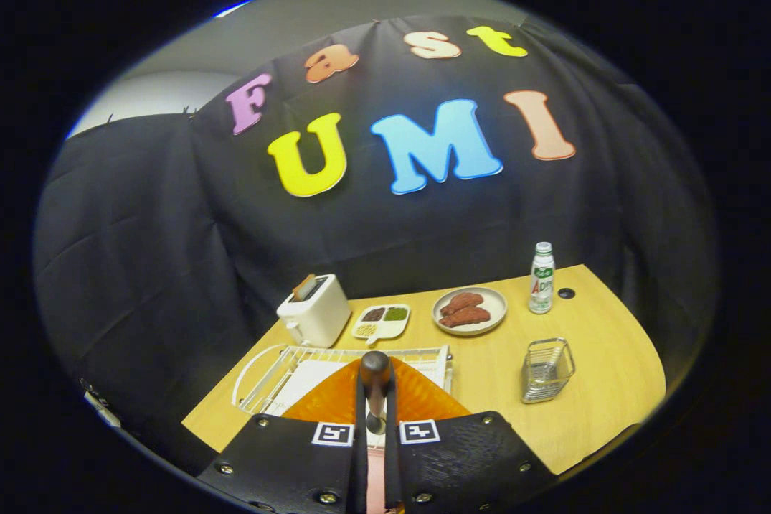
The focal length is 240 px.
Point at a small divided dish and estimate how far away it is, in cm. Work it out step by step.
Location: (381, 322)
Edge pixels: (353, 327), (407, 321)
Apparent size = √((407 − 353)² + (327 − 321)²) = 54 px
Actual size ≈ 16.2 cm
Distance from the camera = focal length × actual size / apparent size = 240 × 16.2 / 54 = 72.0 cm
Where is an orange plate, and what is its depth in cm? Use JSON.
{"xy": [334, 399], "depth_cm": 9.0}
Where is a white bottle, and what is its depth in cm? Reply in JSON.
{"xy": [541, 278], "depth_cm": 45.4}
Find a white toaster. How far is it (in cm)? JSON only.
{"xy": [315, 312], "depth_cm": 59.3}
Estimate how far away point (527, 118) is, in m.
0.48
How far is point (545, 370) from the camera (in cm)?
30.8
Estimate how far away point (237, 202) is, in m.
0.86
